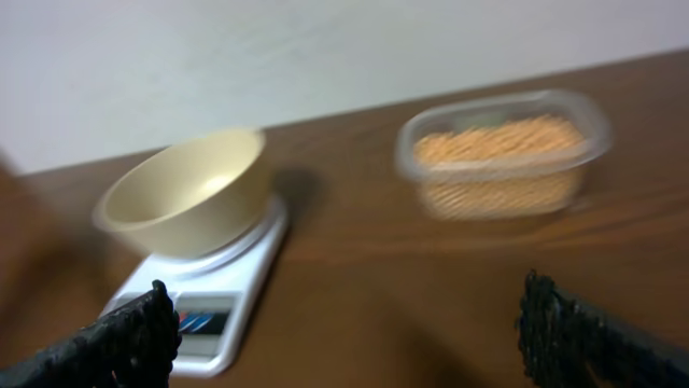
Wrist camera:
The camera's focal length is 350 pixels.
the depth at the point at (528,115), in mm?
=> It's 334 millimetres away.
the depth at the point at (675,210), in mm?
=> It's 266 millimetres away.
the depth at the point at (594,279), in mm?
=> It's 242 millimetres away.
